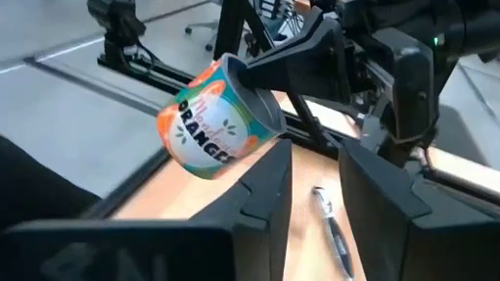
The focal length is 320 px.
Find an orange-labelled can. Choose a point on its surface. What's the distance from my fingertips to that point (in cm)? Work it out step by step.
Where the fingertips would meet: pixel (319, 157), depth ≈ 10.9 cm
Orange-labelled can: pixel (212, 128), depth ≈ 18.7 cm
Ahead = object depth − fingertip depth = 18.7 − 10.9 = 7.8 cm
Right of the fingertips ≈ -5.5 cm
Down from the fingertips ≈ -0.4 cm
Straight-line distance = √(ahead² + right² + down²) = √(7.8² + (-5.5)² + (-0.4)²) = 9.6 cm
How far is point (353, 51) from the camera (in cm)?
20.8
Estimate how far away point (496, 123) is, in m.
3.169
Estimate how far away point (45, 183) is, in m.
0.605
